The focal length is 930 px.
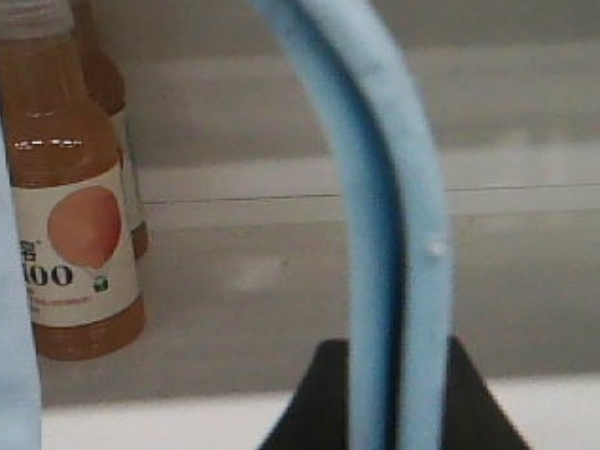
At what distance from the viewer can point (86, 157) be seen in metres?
0.529

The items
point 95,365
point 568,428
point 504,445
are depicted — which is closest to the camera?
point 504,445

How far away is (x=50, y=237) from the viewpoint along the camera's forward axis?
529 mm

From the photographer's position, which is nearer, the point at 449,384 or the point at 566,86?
the point at 449,384

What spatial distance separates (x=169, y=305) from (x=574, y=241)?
25.6 centimetres

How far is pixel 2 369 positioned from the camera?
247mm

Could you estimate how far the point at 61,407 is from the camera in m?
0.512

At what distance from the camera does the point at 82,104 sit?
530 mm

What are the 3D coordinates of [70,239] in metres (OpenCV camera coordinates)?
(-0.124, 0.007, 0.532)

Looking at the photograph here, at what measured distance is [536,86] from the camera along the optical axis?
587mm

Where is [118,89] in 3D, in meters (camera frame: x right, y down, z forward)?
(-0.100, -0.075, 0.529)

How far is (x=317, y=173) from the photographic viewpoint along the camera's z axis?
0.613 metres

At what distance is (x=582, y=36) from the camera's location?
0.576 m

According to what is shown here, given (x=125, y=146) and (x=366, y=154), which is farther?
(x=125, y=146)

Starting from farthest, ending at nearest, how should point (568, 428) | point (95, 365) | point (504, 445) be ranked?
point (95, 365)
point (568, 428)
point (504, 445)

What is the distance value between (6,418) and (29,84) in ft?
0.947

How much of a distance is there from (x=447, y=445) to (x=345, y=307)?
499 mm

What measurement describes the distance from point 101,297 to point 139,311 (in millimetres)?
31

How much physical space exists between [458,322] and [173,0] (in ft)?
0.809

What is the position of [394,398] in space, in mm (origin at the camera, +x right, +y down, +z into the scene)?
(10, 18, 96)

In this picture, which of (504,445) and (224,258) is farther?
(224,258)

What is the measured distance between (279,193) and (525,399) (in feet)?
0.749

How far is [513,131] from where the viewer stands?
1.973ft
